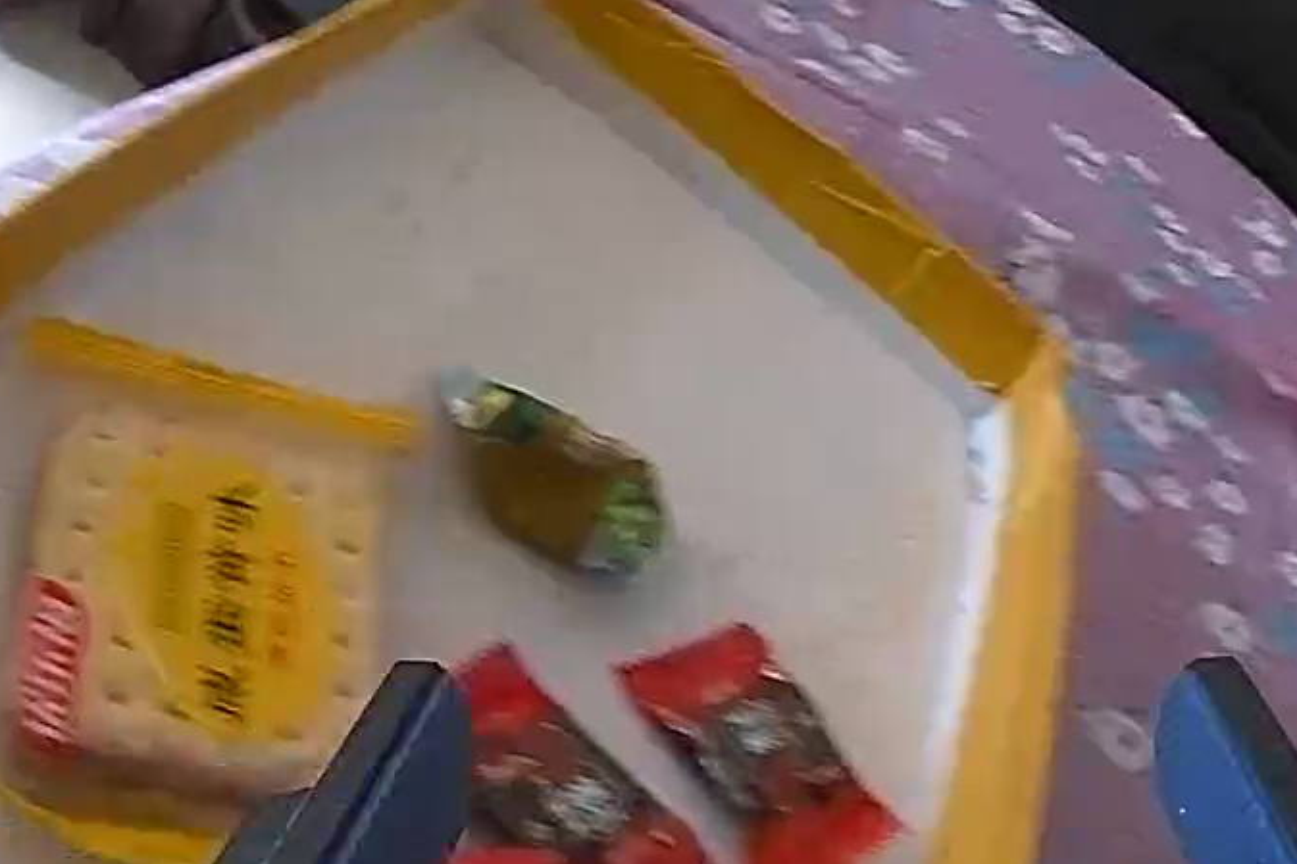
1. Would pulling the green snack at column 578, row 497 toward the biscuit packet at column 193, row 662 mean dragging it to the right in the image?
No.
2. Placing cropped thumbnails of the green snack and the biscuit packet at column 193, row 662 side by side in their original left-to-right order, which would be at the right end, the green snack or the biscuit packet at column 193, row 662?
The green snack.
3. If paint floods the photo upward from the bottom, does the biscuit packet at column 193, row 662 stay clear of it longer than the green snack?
No.
